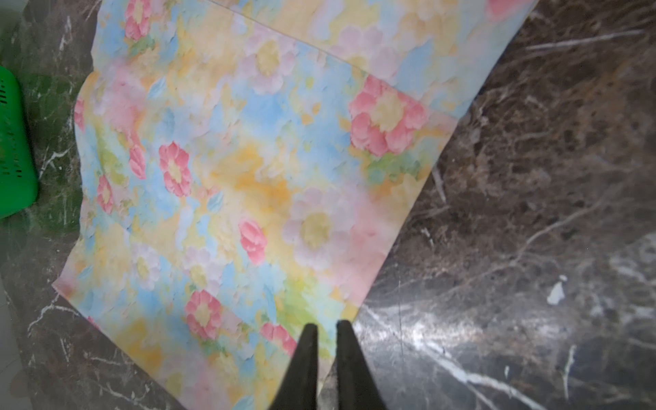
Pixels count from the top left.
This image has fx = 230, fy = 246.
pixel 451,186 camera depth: 5 inches
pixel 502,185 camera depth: 5 inches
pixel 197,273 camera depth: 8 inches
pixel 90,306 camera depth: 11 inches
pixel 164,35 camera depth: 8 inches
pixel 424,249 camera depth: 6 inches
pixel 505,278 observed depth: 5 inches
